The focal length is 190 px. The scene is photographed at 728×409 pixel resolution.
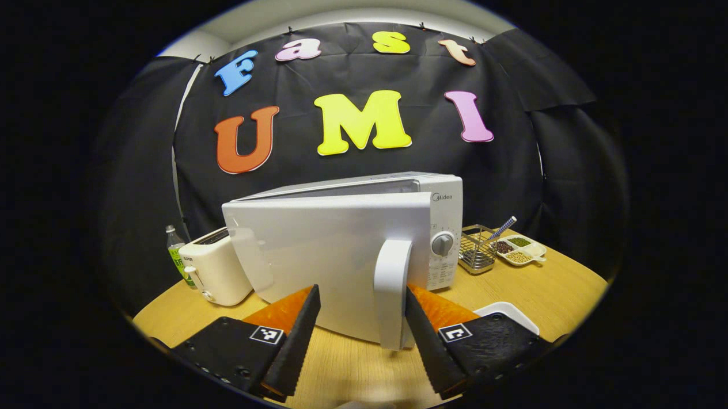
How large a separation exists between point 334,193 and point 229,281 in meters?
0.293

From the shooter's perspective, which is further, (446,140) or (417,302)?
(446,140)

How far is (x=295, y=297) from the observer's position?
11.1cm

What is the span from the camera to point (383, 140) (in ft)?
2.033

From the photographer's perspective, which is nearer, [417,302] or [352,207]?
[417,302]

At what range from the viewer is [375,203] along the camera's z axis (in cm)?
12.5

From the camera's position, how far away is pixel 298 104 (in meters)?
0.577

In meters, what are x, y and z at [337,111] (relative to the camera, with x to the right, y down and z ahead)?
(-0.096, -0.390, 0.597)

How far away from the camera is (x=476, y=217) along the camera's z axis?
0.649 metres

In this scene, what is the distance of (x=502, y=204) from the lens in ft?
2.092

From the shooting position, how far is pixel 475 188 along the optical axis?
0.635 metres

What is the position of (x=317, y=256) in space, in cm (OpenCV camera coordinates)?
(-4.2, 5.3, 15.6)

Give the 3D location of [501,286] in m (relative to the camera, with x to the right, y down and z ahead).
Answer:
(0.284, 0.190, 0.262)

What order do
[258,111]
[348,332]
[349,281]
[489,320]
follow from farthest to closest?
[258,111]
[348,332]
[349,281]
[489,320]

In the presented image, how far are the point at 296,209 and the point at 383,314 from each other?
121 millimetres

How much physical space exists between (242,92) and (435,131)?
0.835 meters

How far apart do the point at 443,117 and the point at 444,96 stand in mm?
129

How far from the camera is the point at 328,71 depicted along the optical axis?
562 mm

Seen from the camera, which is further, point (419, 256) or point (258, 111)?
point (258, 111)

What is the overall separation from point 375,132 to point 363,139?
0.054 metres

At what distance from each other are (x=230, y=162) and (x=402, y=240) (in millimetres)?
714

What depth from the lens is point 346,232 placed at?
13.8cm

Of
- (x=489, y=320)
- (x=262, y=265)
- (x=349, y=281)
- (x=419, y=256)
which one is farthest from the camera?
(x=262, y=265)
